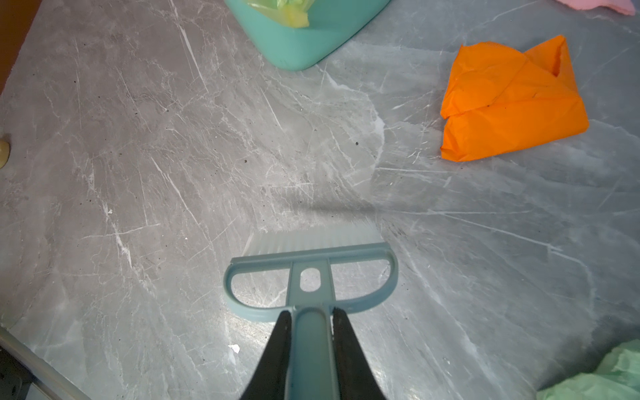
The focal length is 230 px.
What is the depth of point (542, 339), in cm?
17.1
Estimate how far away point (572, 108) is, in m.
0.179
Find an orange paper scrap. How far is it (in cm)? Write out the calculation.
Pixel: (512, 104)
Endpoints: (493, 42), (517, 150)
Size in the image = √((517 - 493)² + (150 - 42)²) = 111 px
Physical size ≈ 8.9 cm
Depth = focal length × physical size / size in the image = 230 × 8.9 / 111 = 18.4 cm
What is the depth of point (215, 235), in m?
0.262
